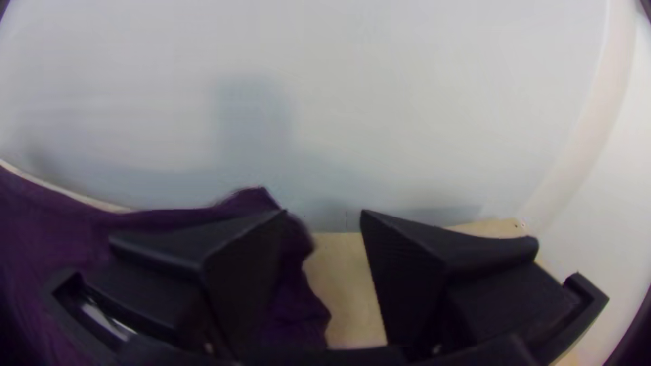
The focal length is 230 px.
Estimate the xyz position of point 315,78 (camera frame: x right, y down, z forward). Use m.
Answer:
(-0.009, -0.064, 0.189)

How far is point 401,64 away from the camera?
0.634ft

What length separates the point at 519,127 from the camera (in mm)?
278

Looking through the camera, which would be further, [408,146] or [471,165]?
[471,165]

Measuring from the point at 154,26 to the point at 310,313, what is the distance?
0.848 ft

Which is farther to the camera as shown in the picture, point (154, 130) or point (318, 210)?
point (318, 210)

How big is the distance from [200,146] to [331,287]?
7.02 inches

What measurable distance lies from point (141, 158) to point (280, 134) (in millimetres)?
160

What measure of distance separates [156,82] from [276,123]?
12.0 centimetres

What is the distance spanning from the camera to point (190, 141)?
19.8cm

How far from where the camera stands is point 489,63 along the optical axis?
203 mm

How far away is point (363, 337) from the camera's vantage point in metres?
0.143

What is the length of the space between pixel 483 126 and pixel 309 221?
264mm

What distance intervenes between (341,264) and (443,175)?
0.195m

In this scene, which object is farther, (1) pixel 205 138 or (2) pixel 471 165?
(2) pixel 471 165

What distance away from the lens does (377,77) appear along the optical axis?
0.198m

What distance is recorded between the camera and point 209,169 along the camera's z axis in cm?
22.0

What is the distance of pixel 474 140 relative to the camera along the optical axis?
27.1cm

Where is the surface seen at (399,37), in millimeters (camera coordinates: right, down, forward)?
(64, -102, 177)

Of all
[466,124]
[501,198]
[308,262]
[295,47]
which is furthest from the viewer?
[501,198]

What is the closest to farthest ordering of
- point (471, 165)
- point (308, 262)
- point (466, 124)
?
point (308, 262) → point (466, 124) → point (471, 165)

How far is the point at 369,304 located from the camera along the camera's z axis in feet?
0.559

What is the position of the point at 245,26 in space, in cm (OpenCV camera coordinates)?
(-6.1, -9.9, 15.1)
